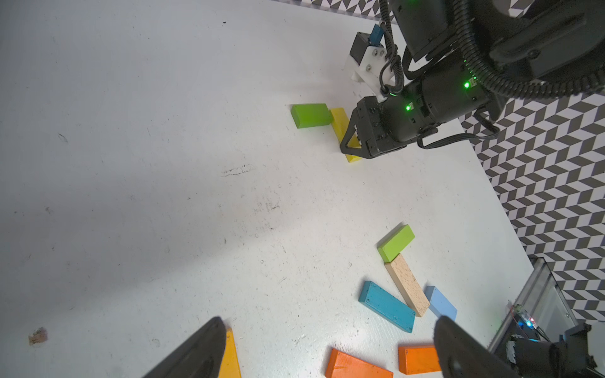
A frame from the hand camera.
**Question:** Is the yellow block at pixel x=340, y=122 positioned to the left or right of the gripper in this frame?
**Answer:** right

**Question:** Quick one: depth of the yellow block at pixel x=340, y=122 in cm?
**Answer:** 35.6

**Question:** How big a vertical shift, in the gripper's own frame, aims the gripper at the yellow block at pixel x=340, y=122 in cm?
**Answer:** up: 3.8

